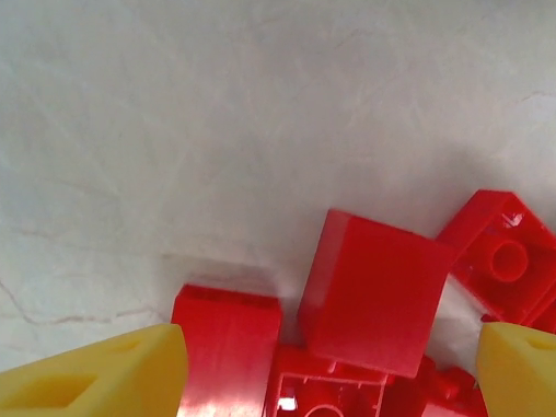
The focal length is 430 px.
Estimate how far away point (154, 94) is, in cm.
13.4
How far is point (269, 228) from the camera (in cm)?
14.2
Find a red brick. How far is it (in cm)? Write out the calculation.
Pixel: (371, 292)
Edge pixels: (351, 364), (392, 226)
Span in the image = √((392 − 351)² + (364 − 226)²) = 144 px
Actual span ≈ 3.9 cm
Distance from the camera = focal length × actual span ÷ span in the image = 430 × 3.9 ÷ 144 = 11.6 cm
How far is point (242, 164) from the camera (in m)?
0.139
